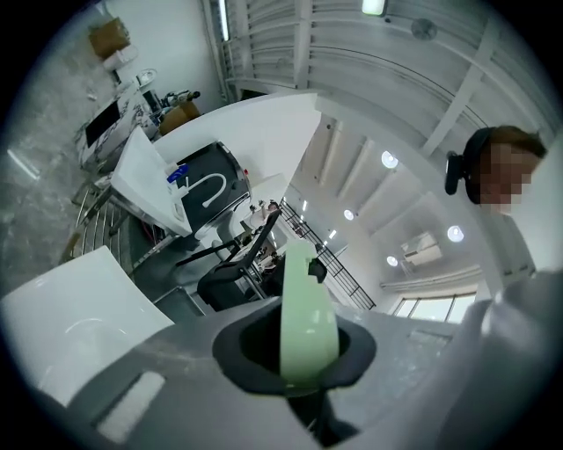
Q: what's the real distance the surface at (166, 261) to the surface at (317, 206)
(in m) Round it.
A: About 6.55 metres.
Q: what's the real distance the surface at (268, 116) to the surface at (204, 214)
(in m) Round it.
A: About 1.33 metres.
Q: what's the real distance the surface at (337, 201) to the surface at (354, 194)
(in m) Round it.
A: About 1.06 metres.
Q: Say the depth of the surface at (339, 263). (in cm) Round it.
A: About 569 centimetres.
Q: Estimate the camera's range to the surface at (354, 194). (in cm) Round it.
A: About 562 centimetres.
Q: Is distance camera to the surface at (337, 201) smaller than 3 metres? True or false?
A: False.
